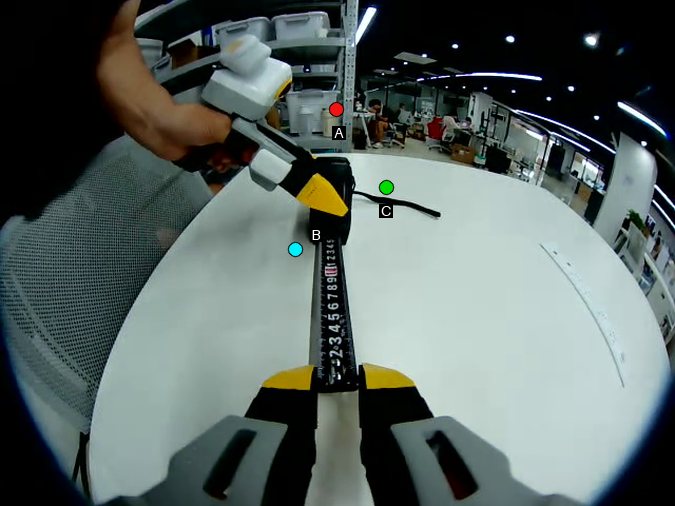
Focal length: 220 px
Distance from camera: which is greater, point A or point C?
Point A
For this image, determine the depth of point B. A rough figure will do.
Approximately 23 centimetres
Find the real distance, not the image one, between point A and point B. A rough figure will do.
Approximately 100 centimetres
